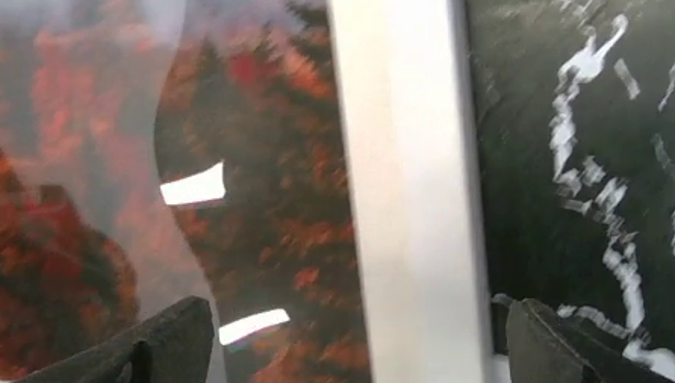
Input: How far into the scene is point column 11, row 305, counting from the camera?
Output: 30.2 cm.
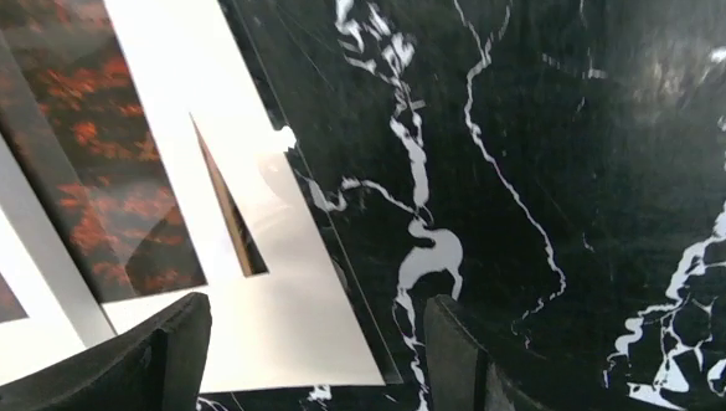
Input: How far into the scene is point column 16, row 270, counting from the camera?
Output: 21.3 cm.
